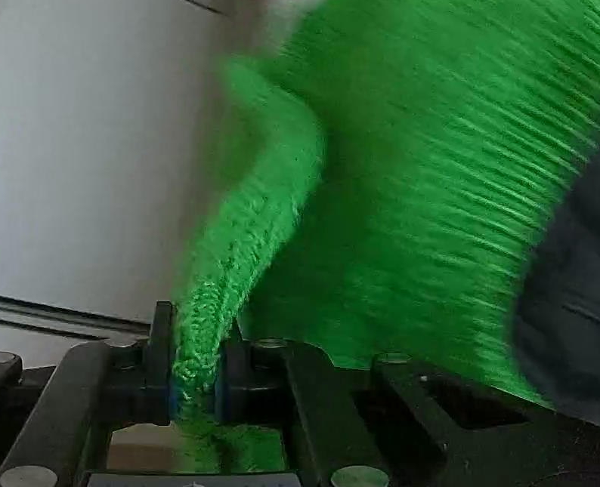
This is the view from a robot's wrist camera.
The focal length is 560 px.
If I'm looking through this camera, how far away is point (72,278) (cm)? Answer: Around 127.1cm.
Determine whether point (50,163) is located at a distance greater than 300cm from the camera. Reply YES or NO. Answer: NO
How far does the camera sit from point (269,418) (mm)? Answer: About 99mm from the camera.
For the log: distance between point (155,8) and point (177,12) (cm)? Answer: They're about 6.7cm apart.
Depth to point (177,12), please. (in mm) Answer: Its depth is about 1393mm.
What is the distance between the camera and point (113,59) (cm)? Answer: Around 129.6cm.
